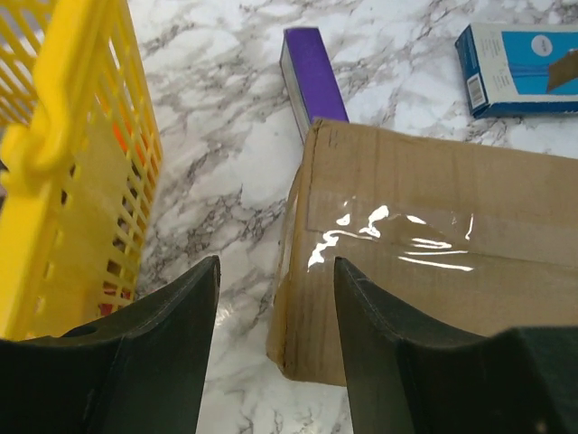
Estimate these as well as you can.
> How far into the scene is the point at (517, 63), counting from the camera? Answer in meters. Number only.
0.429
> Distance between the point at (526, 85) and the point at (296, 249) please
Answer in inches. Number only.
16.1
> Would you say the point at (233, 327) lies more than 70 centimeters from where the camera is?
No
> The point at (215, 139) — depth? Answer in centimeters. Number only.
39.0
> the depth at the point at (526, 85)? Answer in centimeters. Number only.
42.1
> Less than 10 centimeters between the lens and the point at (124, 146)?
No
